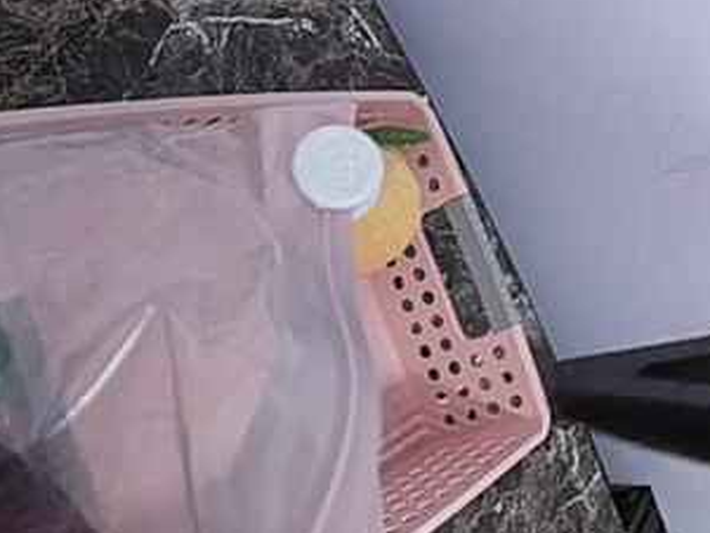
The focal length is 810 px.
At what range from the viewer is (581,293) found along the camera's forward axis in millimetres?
702

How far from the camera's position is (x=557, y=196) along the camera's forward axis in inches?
27.16

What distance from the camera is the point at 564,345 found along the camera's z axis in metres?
0.72

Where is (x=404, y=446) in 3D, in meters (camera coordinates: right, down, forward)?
(0.031, 0.107, 0.475)

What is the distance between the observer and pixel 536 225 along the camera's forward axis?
27.83 inches

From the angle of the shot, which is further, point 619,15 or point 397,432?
point 619,15

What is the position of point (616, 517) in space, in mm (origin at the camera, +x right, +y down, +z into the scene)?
(234, 213, 662)

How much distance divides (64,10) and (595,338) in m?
0.52

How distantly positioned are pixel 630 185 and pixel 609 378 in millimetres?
569

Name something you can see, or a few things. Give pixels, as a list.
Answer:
- zip-top bag (93, 298)

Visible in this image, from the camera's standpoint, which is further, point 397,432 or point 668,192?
point 668,192

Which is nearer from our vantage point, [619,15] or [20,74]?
[20,74]

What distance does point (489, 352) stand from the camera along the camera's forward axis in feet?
1.52

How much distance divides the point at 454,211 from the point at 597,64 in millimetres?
261

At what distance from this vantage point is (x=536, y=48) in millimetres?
659

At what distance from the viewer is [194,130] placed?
1.162 ft

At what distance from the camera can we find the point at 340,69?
56.9 cm

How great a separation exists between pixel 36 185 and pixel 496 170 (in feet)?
1.54
